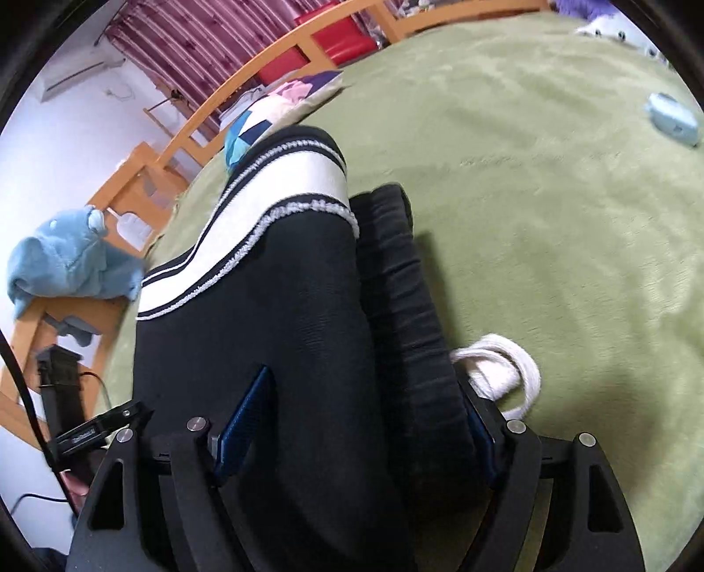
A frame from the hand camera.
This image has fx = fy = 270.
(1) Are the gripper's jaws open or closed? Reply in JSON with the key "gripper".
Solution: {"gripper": "open"}
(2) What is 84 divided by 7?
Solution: It is 12
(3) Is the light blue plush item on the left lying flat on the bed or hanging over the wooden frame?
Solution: It is hanging over the wooden frame.
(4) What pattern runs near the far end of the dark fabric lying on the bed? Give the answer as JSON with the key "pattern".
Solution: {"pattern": "stripes"}
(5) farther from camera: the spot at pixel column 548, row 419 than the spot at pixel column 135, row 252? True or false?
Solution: False.
